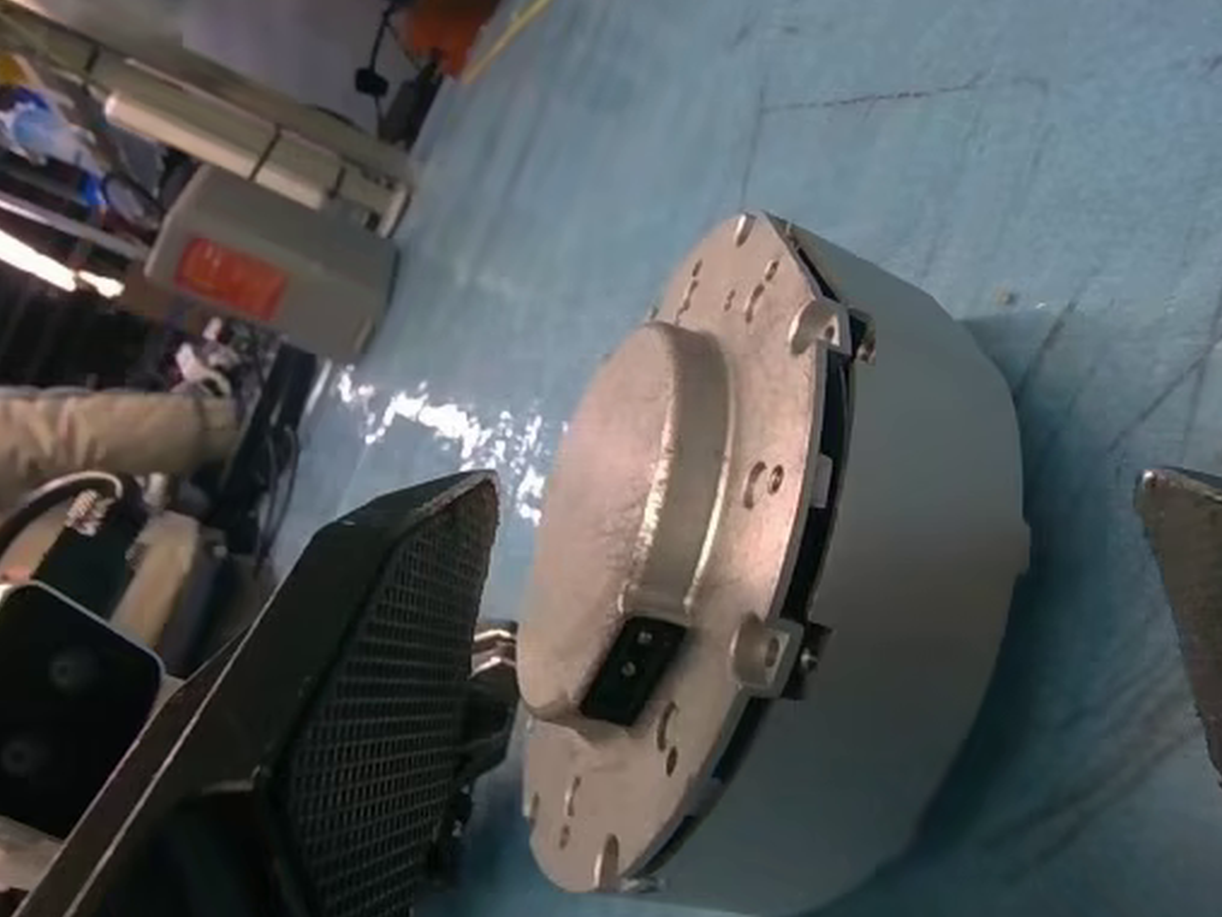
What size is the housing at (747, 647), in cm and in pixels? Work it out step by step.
Actual size ≈ 7.9 cm
Edge pixels: (667, 900), (870, 262)
Apparent size = √((870 − 667)² + (900 − 262)²) = 670 px
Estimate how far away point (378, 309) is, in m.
0.77
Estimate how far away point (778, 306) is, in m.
0.12
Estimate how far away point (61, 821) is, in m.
0.18
